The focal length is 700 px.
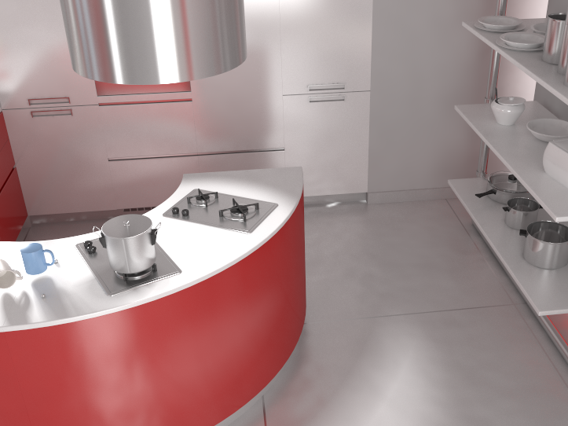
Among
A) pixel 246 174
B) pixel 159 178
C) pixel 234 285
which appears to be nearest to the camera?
pixel 234 285

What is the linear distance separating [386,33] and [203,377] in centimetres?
268

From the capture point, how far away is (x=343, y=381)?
11.4 ft

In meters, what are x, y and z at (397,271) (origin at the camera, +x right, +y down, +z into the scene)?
(0.71, 0.37, 4.32)

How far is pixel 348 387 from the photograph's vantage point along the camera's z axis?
342cm

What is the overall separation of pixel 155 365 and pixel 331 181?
2554 mm

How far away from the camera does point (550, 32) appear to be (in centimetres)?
321

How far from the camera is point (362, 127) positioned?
192 inches

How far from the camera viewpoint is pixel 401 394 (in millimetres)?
3358

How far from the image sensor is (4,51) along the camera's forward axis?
442 cm

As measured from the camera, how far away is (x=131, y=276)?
9.02 feet

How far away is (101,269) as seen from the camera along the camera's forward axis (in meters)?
2.81

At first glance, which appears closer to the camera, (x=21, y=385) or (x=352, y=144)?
(x=21, y=385)

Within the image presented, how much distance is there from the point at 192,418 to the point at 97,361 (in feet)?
1.85

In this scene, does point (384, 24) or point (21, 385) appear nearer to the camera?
point (21, 385)

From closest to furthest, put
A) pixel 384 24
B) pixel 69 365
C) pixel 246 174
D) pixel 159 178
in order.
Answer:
pixel 69 365 → pixel 246 174 → pixel 384 24 → pixel 159 178

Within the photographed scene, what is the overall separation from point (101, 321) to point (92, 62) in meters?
0.93

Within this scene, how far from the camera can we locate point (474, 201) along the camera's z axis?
13.9 ft

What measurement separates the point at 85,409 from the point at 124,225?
0.74 m

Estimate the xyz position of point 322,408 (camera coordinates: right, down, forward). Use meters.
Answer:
(0.18, 0.93, 3.30)

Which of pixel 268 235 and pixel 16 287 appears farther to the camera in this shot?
pixel 268 235

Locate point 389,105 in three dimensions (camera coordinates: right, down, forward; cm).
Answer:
(73, -74, 481)

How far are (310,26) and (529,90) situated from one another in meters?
1.63
